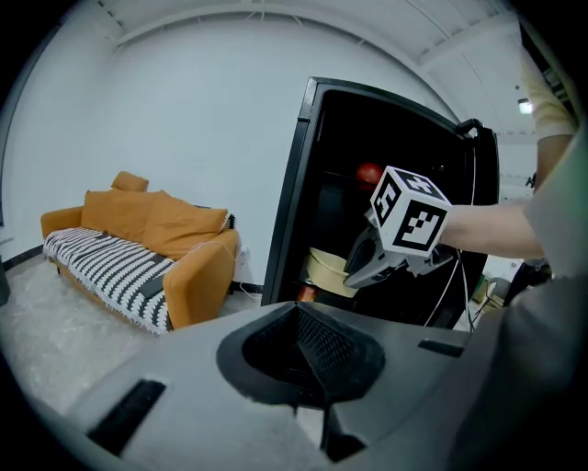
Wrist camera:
Distance of the marker cube near (x=411, y=214) from camera < 7.7 inches? Yes or no? Answer: yes
How far does point (x=265, y=201) sit from the marker cube near (x=411, y=214)? I need it in inches. Number only. Answer: 34.9
How far off is the container near (x=331, y=271) from whoever took this picture? I need it in inches. Number only. Answer: 9.9
From point (x=322, y=212), how far is the container near (x=331, y=271)? I need it in inches. Number only. Answer: 12.0
What distance is there between point (x=270, y=229) and point (x=176, y=285)? I need it in inches. Number only. Answer: 27.3
Order point (x=176, y=285) and point (x=322, y=212) by distance to the camera: which is closest? Answer: point (x=176, y=285)
Point (x=274, y=221) vs point (x=395, y=201): is the first one nearer the camera? Yes or no? Answer: no
